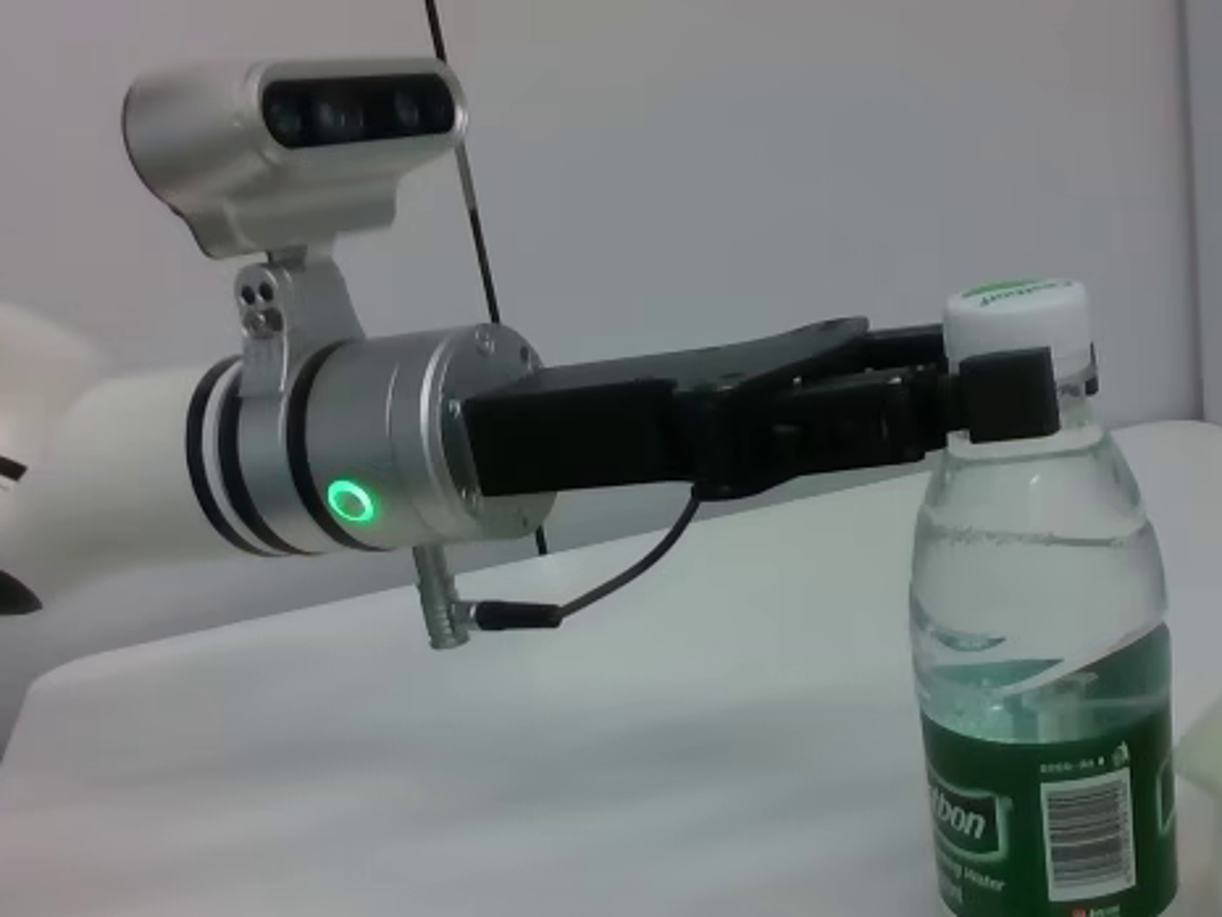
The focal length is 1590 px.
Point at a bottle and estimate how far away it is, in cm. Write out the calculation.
Pixel: (1039, 639)
Endpoints: (916, 664), (1168, 650)
Apparent size = √((1168 − 916)² + (664 − 650)²) = 252 px
Physical size ≈ 5.7 cm
Distance from the camera = focal length × physical size ÷ apparent size = 1590 × 5.7 ÷ 252 = 36.0 cm
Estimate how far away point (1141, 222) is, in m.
0.816
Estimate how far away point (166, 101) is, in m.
0.385
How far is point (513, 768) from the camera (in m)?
0.557
